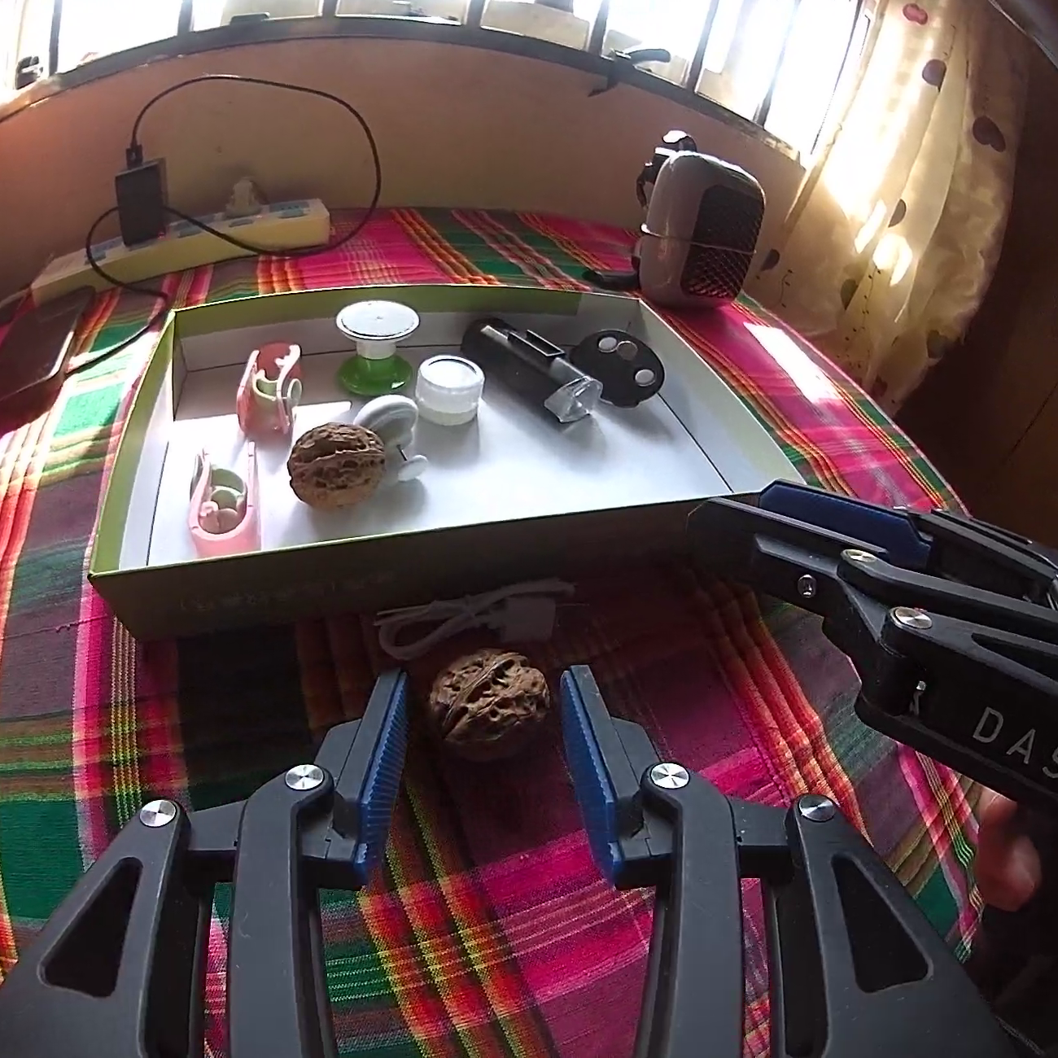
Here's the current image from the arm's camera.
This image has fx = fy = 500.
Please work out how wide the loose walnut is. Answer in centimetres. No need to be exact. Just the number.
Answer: 3
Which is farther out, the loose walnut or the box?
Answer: box
